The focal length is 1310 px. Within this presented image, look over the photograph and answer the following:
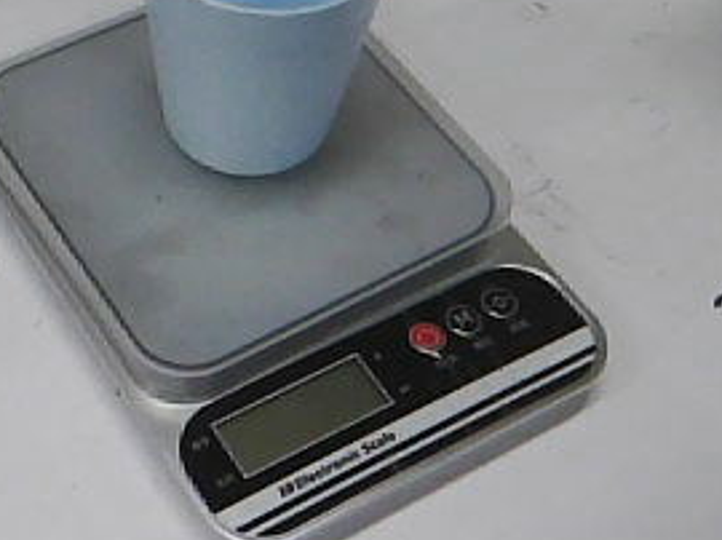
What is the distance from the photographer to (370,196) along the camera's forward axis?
435mm

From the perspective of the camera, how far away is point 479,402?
41.3 centimetres

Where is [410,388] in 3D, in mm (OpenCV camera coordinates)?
(15, 37, 411)

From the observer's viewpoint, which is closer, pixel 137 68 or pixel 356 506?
pixel 356 506

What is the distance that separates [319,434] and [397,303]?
55 millimetres

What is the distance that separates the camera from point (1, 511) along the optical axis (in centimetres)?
38.8

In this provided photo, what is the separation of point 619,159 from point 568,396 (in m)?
0.123

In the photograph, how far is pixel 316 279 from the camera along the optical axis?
41.3 cm

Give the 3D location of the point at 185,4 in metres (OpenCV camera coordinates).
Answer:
(-0.048, -0.073, 0.364)

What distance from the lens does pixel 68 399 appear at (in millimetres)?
415

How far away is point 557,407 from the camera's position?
437 millimetres

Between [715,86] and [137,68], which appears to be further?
[715,86]

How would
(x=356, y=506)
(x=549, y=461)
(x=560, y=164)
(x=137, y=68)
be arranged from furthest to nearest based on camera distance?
(x=560, y=164) → (x=137, y=68) → (x=549, y=461) → (x=356, y=506)

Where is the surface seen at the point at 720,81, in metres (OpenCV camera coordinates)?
(0.137, -0.072, 0.541)

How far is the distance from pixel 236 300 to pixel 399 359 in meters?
0.055

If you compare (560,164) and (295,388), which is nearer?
(295,388)

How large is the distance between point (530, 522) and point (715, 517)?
0.189 feet

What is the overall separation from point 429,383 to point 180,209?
97 mm

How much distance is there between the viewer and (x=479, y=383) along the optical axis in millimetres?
416

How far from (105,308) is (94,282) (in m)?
0.010

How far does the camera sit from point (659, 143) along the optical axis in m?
0.517

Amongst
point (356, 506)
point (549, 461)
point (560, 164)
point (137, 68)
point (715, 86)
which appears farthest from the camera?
point (715, 86)

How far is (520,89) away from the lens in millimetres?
526
